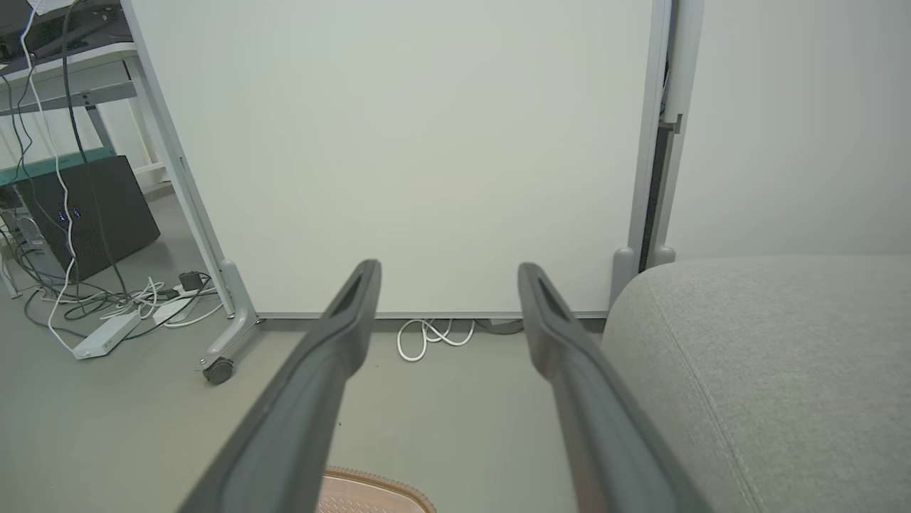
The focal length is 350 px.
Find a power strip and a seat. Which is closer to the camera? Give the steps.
Power strip: pixel (106, 335), depth ≈ 102.4 cm
Seat: pixel (768, 357), depth ≈ 28.5 cm
Comparison: 28.5 < 102.4
Answer: seat
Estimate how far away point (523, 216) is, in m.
0.732
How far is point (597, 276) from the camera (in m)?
0.771
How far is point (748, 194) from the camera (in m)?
0.646
